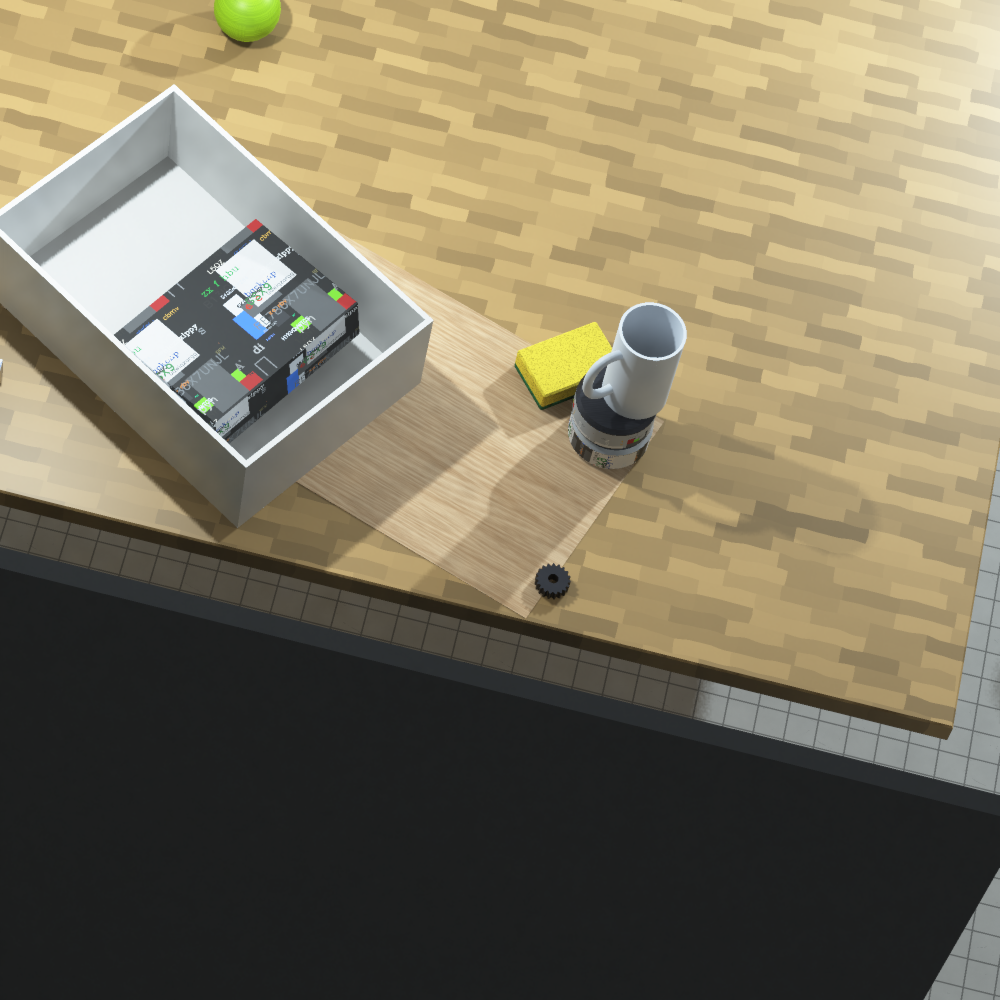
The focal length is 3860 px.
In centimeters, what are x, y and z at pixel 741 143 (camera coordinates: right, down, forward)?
(26.2, -38.6, 417.7)

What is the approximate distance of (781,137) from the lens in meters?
4.188

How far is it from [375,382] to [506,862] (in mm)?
545

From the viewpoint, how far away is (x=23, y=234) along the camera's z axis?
3935 millimetres

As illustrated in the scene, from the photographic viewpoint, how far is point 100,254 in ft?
13.109

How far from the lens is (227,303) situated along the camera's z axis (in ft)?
12.754

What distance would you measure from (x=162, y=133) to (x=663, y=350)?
58.0 cm

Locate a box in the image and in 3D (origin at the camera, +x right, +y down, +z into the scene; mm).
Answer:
[242, 329], at (-258, -171, 3871)

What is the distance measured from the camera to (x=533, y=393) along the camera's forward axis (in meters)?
3.972

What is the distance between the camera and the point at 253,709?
3.444 meters

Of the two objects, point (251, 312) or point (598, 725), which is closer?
point (598, 725)

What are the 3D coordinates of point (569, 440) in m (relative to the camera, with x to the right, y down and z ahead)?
(0.071, -0.061, 3.955)

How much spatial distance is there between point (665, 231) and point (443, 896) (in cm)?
81.8

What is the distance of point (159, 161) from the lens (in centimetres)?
406.2

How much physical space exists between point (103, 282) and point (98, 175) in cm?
11.0

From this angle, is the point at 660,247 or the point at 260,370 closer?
the point at 260,370

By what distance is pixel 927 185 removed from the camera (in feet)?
13.716

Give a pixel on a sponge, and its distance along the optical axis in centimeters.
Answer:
[560, 363], 397.1 centimeters

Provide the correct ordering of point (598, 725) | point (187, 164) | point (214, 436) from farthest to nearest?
point (187, 164) > point (214, 436) > point (598, 725)
